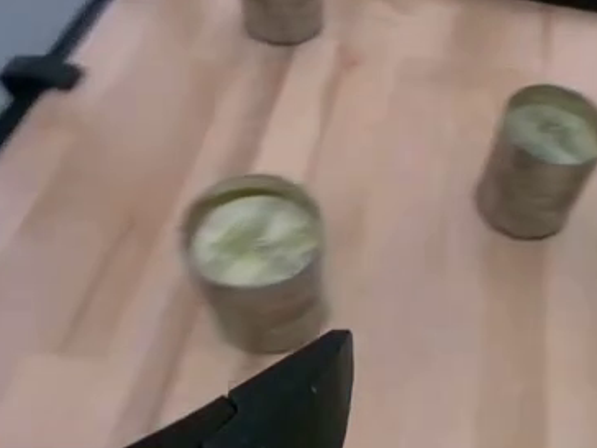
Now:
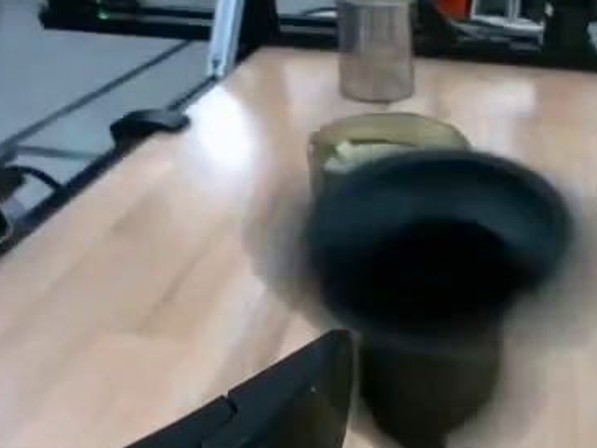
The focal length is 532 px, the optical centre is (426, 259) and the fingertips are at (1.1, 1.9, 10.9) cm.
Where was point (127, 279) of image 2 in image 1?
[43, 289]
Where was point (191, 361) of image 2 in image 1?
[106, 384]
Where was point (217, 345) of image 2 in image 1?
[127, 366]
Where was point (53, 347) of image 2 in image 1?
out of view
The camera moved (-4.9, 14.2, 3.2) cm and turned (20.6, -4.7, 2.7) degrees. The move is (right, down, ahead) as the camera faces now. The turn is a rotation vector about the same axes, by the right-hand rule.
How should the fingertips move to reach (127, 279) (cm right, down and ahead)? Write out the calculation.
In image 1: (43, 289)
Lens distortion: small
Corrected for the turn = (43, 289) rotated by (-20.6, 4.7, -2.7) degrees = (80, 505)
Shift in y = 505 - 279 = 226 px
Pixels from centre = 505 - 259 = 246 px
Depth = (focal length * move down - pixels from centre * move ahead) / shift = (532 * 14.2 - 246 * 3.2) / 226 = (7554.4 - 787.2) / 226 = 6767.2 / 226 = 29.9 cm
Right of the camera: about -17.0 cm
Down from the camera: about 1.2 cm
From the fingertips = (right, down, depth) - fingertips = (-17.0, 1.2, 29.9) - (1.1, 1.9, 10.9) = (-18.1, -0.7, 19.0) cm
If I closed now, would that point be between the fingertips? no
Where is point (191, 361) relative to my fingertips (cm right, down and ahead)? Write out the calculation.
In image 1: (106, 384)
Lens distortion: small
Corrected for the turn = (106, 384) rotated by (-20.6, 4.7, -2.7) degrees = (126, 620)
Shift in y = 620 - 361 = 259 px
Pixels from centre = 620 - 259 = 361 px
Depth = (focal length * move down - pixels from centre * move ahead) / shift = (532 * 14.2 - 361 * 3.2) / 259 = (7554.4 - 1155.2) / 259 = 6399.2 / 259 = 24.7 cm
Right of the camera = (x - centre x) * depth / focal length = (191 - 426) * 24.7 / 532 = -10.9 cm
Down from the camera = (y - centre y) * depth / focal length = (361 - 259) * 24.7 / 532 = 4.7 cm
From the fingertips = (right, down, depth) - fingertips = (-10.9, 4.7, 24.7) - (1.1, 1.9, 10.9) = (-12.0, 2.8, 13.8) cm
If I closed now, would that point be between the fingertips? no
